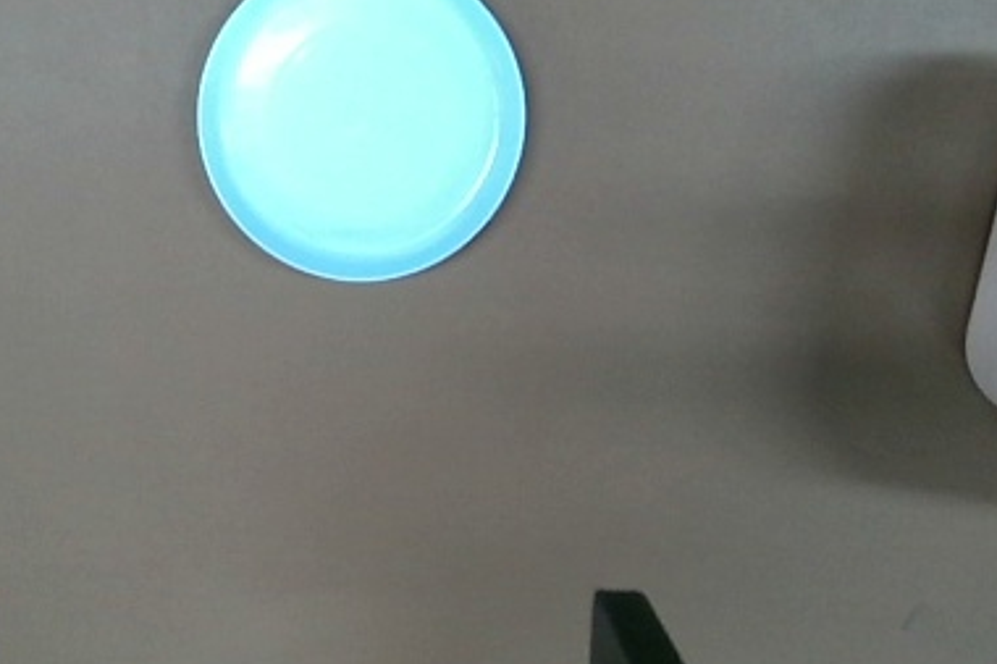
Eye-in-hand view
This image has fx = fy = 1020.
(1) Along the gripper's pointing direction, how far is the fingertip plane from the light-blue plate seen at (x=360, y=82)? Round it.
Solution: 0.43 meters
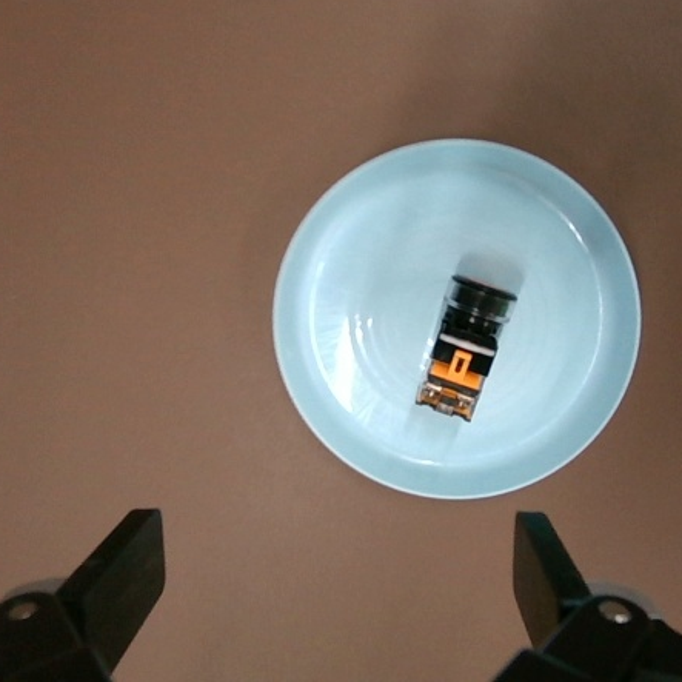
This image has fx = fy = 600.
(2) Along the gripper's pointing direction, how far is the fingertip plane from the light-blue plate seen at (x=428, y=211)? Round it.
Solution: 0.15 meters
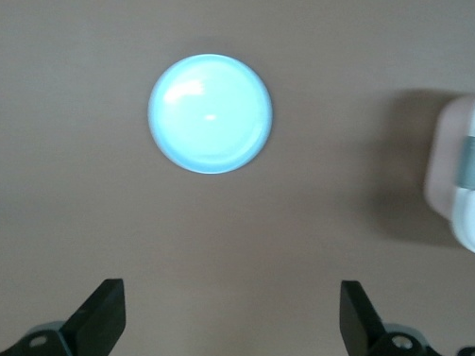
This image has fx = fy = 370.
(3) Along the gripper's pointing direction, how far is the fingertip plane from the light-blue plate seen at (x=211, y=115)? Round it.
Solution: 0.43 meters
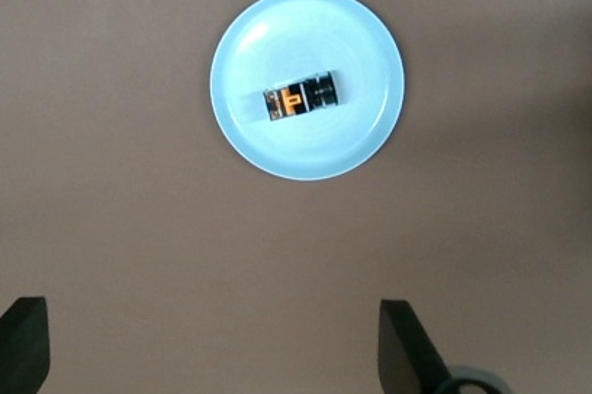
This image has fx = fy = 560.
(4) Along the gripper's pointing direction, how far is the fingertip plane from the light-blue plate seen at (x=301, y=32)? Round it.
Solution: 0.39 meters
